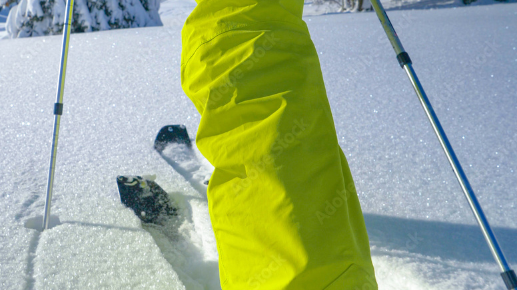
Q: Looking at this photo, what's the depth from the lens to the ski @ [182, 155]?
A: Maybe 58.1 inches.
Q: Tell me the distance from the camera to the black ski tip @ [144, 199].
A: Somewhere near 44.8 inches.
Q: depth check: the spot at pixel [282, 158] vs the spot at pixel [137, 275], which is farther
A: I'd go with the spot at pixel [137, 275].
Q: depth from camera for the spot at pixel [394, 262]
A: Around 34.8 inches.
